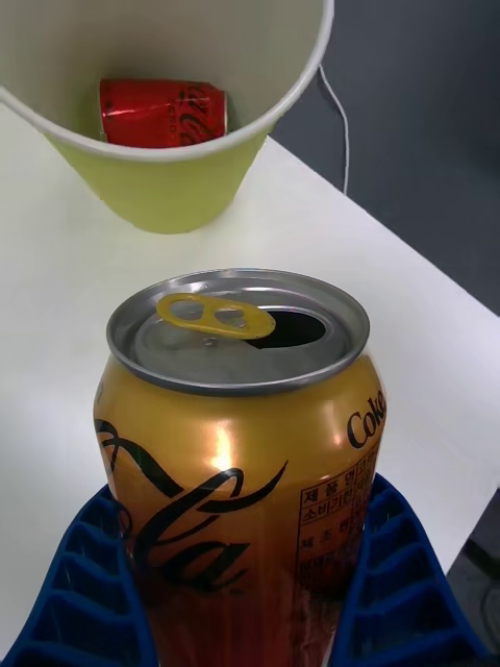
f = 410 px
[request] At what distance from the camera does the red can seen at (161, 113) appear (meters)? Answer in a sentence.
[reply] From the viewpoint of this photo, the red can seen at (161, 113) is 0.370 meters away.
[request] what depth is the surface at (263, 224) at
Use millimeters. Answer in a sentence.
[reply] The estimated depth of the surface at (263, 224) from the camera is 440 millimeters.
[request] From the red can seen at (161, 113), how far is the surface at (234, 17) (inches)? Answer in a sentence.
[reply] The distance separating the red can seen at (161, 113) and the surface at (234, 17) is roughly 3.8 inches.
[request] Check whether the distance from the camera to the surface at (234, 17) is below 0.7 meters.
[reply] yes
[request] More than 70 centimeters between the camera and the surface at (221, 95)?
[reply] no
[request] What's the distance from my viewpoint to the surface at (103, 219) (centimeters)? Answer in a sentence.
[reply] Relative to the camera, the surface at (103, 219) sits at a depth of 42.2 centimeters.
